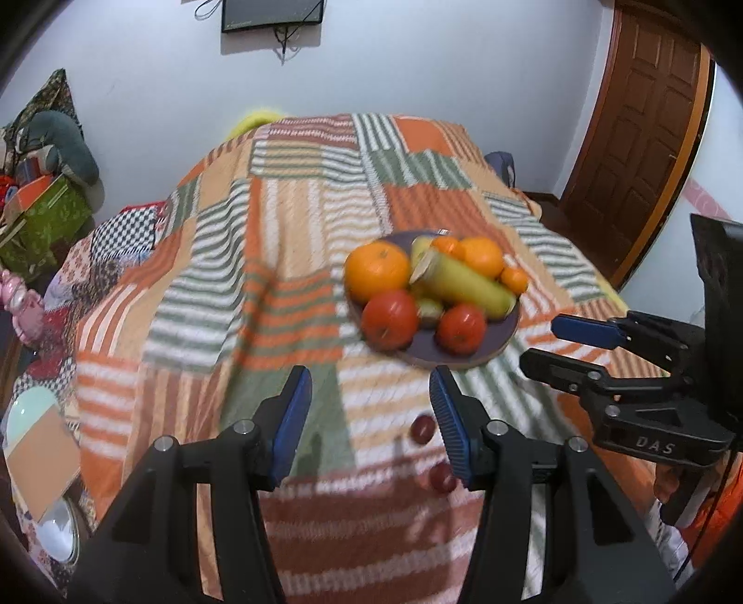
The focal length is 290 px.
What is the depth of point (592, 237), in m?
1.58
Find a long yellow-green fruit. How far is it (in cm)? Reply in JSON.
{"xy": [447, 278], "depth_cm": 24.4}
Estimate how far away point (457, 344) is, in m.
0.24
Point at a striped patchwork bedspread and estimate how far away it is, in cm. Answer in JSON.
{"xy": [202, 330], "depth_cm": 24.8}
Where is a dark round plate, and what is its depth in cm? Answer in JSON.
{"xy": [424, 353], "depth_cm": 25.2}
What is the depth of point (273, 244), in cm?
31.8
